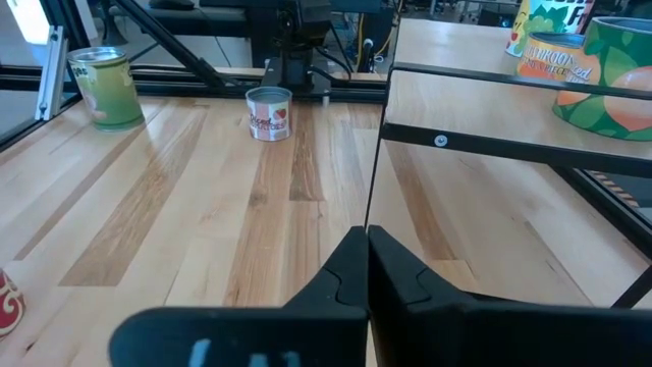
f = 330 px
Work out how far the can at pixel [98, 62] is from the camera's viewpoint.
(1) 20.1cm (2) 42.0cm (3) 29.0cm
2
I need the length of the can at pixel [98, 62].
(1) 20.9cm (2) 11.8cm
2
